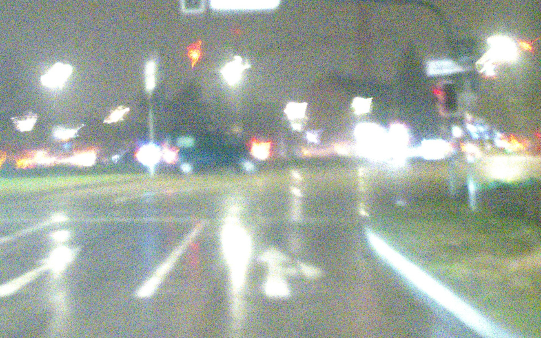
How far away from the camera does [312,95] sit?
85.9 feet

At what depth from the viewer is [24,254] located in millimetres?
14147

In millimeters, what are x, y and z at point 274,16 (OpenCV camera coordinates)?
(164, -4007, 26119)

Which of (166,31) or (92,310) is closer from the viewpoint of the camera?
(92,310)

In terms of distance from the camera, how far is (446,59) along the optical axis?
85.5ft

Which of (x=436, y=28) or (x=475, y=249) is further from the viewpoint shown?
(x=436, y=28)

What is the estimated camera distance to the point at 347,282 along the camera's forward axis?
11.3m

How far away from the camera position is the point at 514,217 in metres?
17.9

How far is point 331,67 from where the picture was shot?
26.2 m

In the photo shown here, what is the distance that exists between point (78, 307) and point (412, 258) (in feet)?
15.8

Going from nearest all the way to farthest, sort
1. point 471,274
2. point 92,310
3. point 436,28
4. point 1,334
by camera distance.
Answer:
point 1,334 → point 92,310 → point 471,274 → point 436,28

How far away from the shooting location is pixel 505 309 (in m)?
8.39

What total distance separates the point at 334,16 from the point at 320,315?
17.9 m

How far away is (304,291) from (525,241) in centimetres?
456

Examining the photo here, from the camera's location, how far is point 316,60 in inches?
1031

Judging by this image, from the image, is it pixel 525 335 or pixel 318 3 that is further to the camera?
pixel 318 3

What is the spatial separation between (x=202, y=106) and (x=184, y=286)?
1583 cm

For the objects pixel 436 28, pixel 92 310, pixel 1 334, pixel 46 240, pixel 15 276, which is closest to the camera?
pixel 1 334

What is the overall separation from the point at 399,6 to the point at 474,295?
1800cm

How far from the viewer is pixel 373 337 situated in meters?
8.07

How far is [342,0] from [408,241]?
13.3 metres

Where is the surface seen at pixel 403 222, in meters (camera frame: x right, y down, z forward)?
(2.40, 1.00, 17.19)

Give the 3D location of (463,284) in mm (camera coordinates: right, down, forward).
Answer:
(1997, 1209, 9901)
